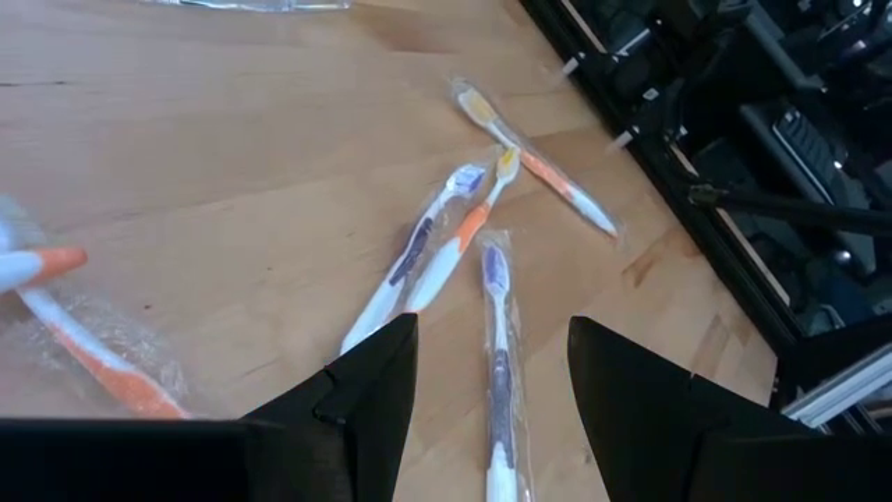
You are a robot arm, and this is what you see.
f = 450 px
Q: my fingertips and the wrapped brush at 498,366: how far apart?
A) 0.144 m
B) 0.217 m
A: A) 0.144 m
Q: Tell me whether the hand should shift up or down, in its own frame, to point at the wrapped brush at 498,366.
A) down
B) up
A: A) down
